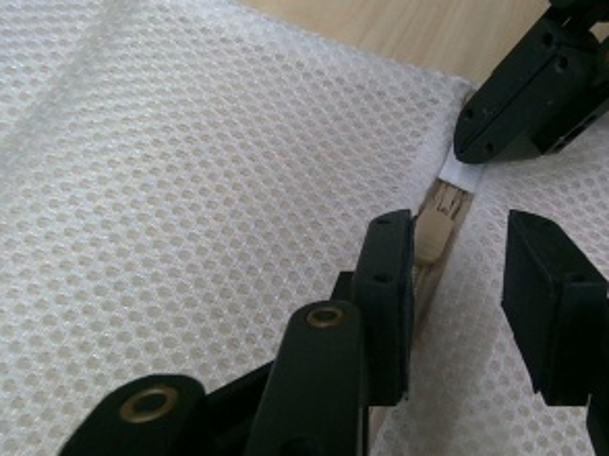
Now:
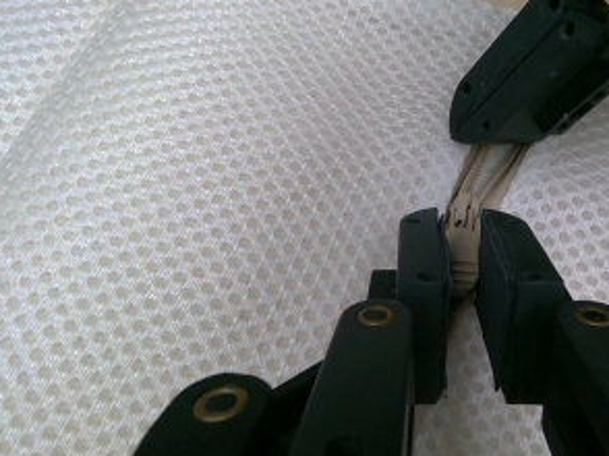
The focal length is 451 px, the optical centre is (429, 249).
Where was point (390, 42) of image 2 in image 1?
[342, 104]
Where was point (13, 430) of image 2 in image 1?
out of view
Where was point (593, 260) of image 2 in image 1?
hidden
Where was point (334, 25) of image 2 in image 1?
[290, 86]
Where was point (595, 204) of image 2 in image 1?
hidden
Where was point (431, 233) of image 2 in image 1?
on the gripper
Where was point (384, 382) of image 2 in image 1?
on the gripper
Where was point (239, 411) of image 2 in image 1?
on the gripper
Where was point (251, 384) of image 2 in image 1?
on the gripper
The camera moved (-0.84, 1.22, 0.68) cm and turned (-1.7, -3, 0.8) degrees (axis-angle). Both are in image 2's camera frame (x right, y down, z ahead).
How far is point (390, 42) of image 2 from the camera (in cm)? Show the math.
Match in image 1: (342, 104)
Lens distortion: small
Without the rotation = (342, 104) rotated by (1.7, 3, -0.8) degrees = (363, 92)
Disparity in y = 92 − 42 = 50 px
Pixels from centre = 92 − 249 = -157 px
Depth = (focal length × move down − pixels from centre × move ahead) / disparity = (451 × 1.22 − (-157) × 0.68) / 50 = (550.22 − (-106.76)) / 50 = 656.98 / 50 = 13.1 cm
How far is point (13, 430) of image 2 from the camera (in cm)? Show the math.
Match in image 1: out of view, so can't triangulate
Depth by eye ≈ 9.9 cm
